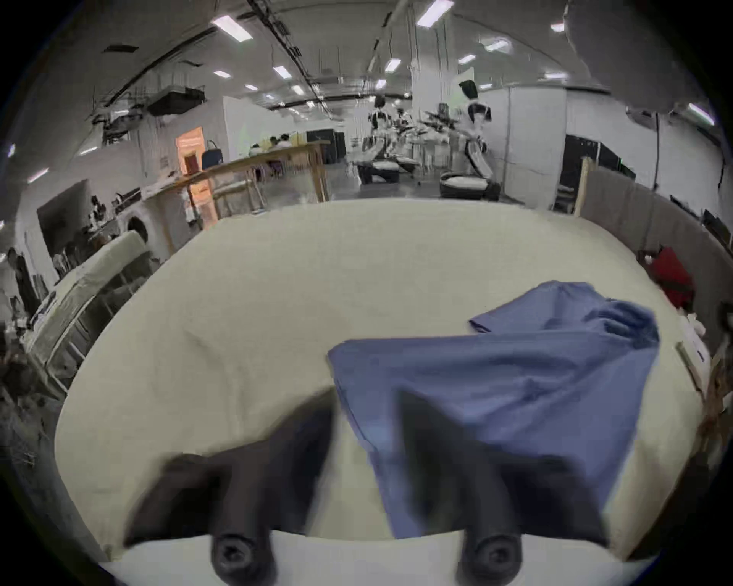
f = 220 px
what depth is pixel (275, 156) at
Measure in cm.
Roughly 123.0 cm.

Where along the depth axis is pixel (432, 291), counting from the camera in cm?
Roughly 32.3 cm.

How far does pixel (425, 389) lie from the point of view of this shot in cm?
Roughly 19.3 cm.

Judging by depth only, is pixel (451, 358) nearer to the viewer than pixel (377, 113)?
Yes.

pixel (457, 130) or pixel (198, 248) nearer to camera
Pixel (198, 248).

What's the length of the vector from pixel (377, 113) to pixel (457, 130) in cm?
Roughly 156.3 cm.

